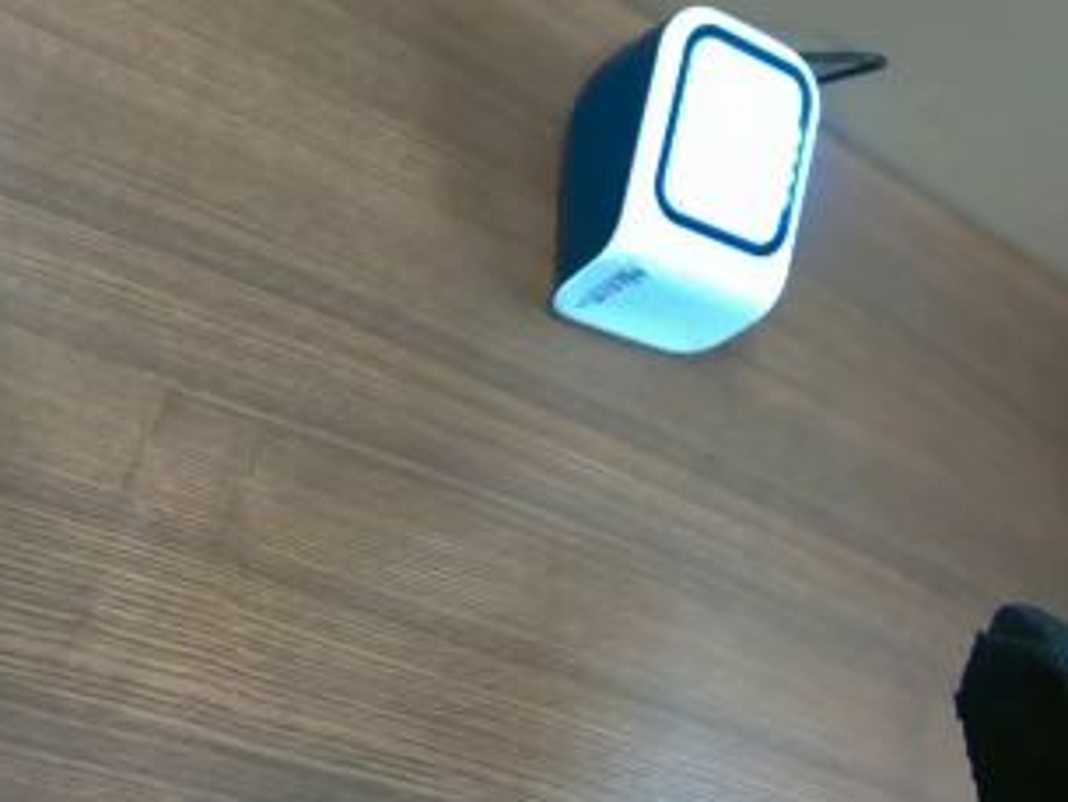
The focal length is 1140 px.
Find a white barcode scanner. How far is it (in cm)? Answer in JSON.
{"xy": [698, 106], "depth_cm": 45.5}
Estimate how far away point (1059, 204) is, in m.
0.656
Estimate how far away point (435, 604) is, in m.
0.409
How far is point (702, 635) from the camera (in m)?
0.466
